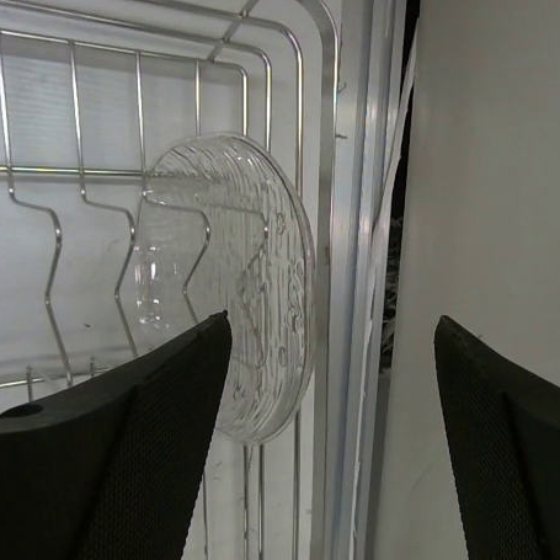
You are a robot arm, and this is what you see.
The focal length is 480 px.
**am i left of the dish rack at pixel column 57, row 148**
no

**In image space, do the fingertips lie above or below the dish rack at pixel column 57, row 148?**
below

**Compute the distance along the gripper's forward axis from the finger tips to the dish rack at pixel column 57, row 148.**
13.2 cm

